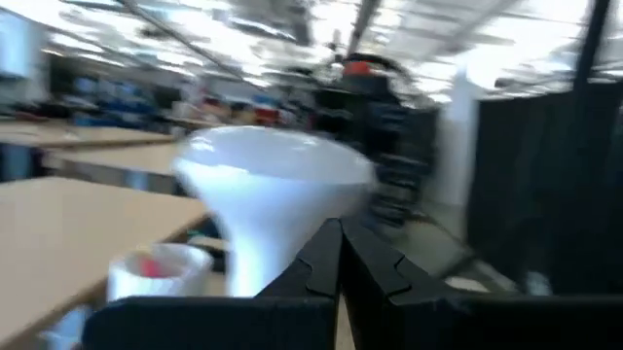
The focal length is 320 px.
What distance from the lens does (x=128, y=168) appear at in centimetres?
187.5

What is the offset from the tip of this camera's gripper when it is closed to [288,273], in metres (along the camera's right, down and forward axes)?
(-0.015, 0.001, -0.044)

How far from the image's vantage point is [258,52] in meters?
4.845

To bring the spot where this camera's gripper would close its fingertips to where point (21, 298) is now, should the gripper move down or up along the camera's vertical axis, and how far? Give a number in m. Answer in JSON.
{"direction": "down", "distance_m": 0.183}

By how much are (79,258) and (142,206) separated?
430mm

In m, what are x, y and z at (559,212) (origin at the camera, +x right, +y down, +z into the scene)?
(0.486, 0.069, 0.617)

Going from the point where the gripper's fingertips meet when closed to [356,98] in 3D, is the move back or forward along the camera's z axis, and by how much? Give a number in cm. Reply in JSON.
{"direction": "forward", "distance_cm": 16.9}

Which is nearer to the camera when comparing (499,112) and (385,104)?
(385,104)

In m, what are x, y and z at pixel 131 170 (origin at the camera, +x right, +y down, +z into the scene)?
(-1.085, -0.042, 1.875)

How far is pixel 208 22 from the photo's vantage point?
468.8 centimetres

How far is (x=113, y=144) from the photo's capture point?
8.025 feet

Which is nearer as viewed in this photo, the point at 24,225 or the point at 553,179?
the point at 553,179

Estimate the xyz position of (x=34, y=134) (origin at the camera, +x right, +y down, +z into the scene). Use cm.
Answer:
(-188.6, -29.1, 211.1)

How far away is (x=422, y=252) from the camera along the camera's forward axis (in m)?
3.138

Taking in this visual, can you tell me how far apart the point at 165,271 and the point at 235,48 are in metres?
4.968

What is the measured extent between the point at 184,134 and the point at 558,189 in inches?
133.36

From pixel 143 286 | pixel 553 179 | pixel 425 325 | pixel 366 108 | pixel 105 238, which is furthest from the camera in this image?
pixel 105 238

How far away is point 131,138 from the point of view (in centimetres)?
271.2

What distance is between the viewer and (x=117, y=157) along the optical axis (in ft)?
6.840

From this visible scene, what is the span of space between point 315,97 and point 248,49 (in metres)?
5.018

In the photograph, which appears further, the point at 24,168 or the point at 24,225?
the point at 24,168

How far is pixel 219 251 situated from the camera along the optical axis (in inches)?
29.20

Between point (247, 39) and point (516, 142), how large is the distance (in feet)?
12.766

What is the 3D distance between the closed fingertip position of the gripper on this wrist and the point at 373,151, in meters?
0.190

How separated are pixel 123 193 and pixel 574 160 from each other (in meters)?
1.384

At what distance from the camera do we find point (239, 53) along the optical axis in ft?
15.902

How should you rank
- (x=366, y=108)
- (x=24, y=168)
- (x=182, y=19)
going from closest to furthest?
(x=366, y=108) < (x=24, y=168) < (x=182, y=19)
